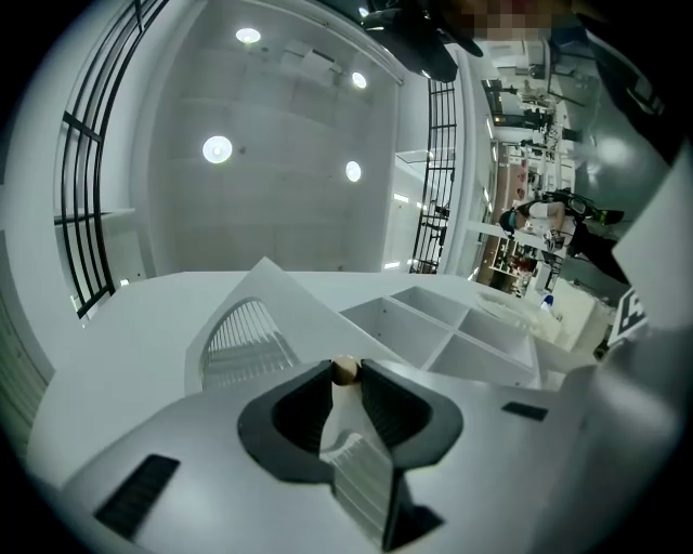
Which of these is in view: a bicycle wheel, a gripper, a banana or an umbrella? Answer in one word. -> Gripper
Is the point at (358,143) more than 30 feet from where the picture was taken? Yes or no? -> No
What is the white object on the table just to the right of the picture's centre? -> It is a white tray divided into compartments.
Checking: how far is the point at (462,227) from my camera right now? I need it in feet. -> Around 11.8 feet
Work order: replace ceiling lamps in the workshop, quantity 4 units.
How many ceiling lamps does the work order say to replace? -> The work order says to replace 4 units.
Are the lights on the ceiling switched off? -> No, the ceiling lights are on.
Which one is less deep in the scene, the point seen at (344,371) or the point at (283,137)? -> The point seen at (344,371)
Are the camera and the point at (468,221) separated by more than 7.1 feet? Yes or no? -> Yes
